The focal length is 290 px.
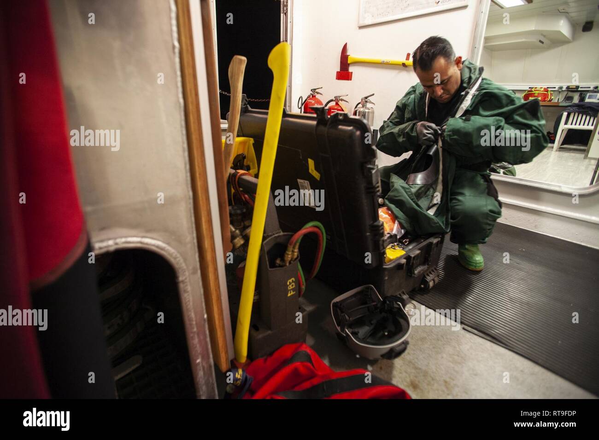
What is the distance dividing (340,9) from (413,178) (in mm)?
2050

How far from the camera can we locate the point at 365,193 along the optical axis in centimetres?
94

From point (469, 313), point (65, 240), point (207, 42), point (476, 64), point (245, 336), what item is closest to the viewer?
point (65, 240)

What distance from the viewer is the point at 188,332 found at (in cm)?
70

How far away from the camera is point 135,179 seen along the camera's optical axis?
0.55m

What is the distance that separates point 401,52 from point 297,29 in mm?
1087

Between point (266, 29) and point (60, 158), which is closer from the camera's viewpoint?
point (60, 158)

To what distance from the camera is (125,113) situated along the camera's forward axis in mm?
513

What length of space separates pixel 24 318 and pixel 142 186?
11.0 inches

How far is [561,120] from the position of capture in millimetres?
4867

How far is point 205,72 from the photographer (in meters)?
0.63

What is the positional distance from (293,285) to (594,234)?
7.00 feet

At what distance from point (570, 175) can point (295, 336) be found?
147 inches

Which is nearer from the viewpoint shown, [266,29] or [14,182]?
[14,182]

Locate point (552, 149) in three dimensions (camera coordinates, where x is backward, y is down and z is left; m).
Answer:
(-5.30, -1.29, -4.62)

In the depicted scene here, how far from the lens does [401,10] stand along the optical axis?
7.32 ft

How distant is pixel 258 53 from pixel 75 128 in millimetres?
2568

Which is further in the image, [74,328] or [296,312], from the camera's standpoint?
[296,312]

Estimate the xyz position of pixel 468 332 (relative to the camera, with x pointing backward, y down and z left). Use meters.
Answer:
(-1.16, 0.45, -0.68)

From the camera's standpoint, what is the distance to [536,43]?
247 inches

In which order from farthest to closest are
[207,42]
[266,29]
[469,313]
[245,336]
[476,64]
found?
[266,29] > [476,64] > [469,313] > [245,336] > [207,42]

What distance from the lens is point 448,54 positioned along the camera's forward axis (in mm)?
1364

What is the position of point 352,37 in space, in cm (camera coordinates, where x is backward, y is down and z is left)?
(-261, -164, -47)
